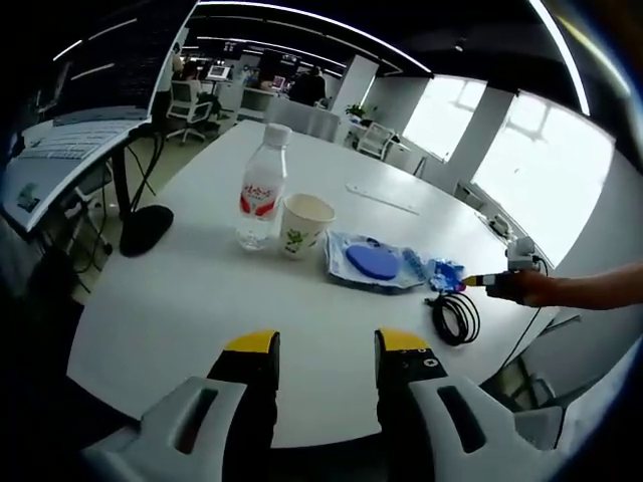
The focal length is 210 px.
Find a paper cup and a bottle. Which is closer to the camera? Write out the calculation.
Paper cup: at (302, 208), depth ≈ 30.3 cm
Bottle: at (264, 178), depth ≈ 22.9 cm
Depths: 22.9 < 30.3
Closer to the camera: bottle
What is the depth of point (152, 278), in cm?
19.1
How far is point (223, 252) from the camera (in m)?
0.274
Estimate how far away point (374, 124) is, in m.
3.071
